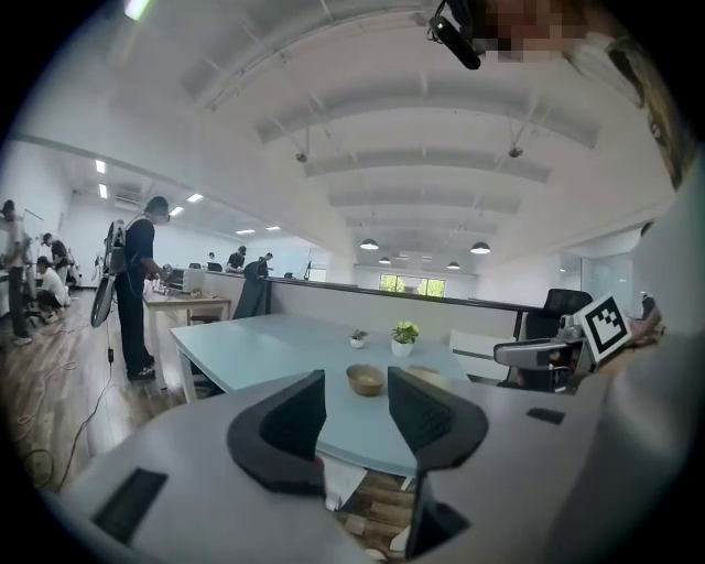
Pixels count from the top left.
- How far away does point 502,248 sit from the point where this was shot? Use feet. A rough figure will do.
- 13 ft.
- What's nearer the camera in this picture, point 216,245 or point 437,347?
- Point 437,347.
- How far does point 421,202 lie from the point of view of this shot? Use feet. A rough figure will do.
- 13 ft.
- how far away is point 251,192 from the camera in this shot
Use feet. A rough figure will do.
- 8 ft.
